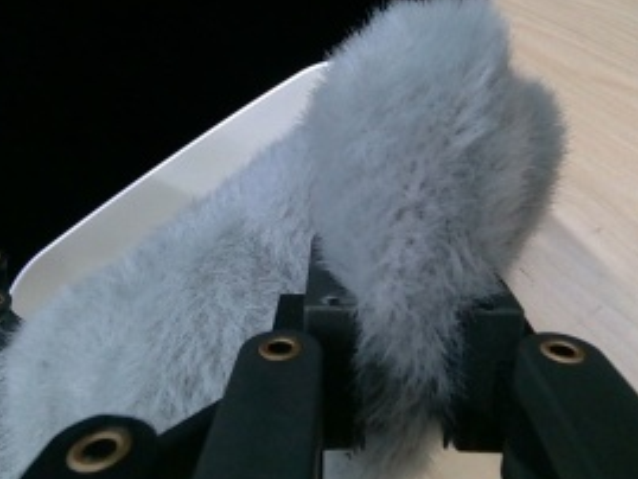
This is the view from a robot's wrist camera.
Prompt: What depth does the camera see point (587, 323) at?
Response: around 290 mm

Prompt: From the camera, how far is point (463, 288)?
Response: around 82 mm

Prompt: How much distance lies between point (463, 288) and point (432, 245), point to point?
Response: around 8 mm

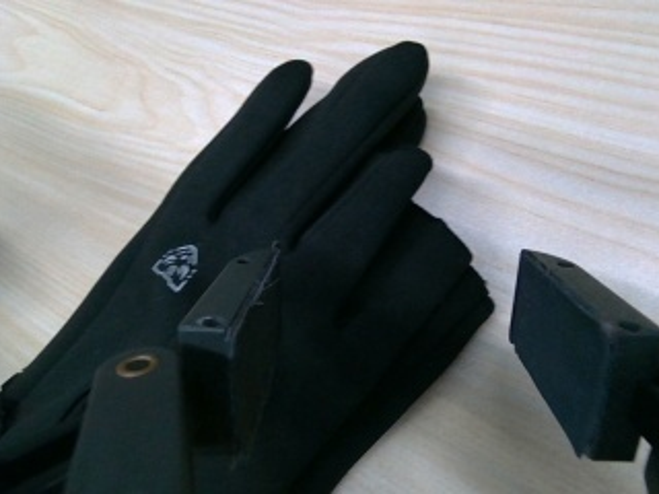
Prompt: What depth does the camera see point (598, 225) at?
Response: around 131 mm

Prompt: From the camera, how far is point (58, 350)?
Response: around 148 mm

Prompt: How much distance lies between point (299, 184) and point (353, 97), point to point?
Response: around 32 mm

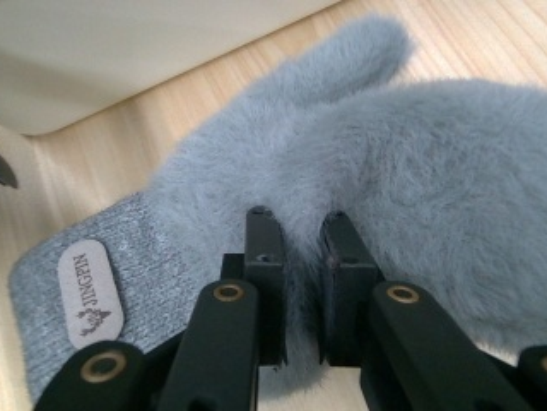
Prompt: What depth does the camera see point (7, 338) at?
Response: around 181 mm

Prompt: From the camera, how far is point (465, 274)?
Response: around 91 mm

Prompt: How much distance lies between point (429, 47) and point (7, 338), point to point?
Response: around 274 mm

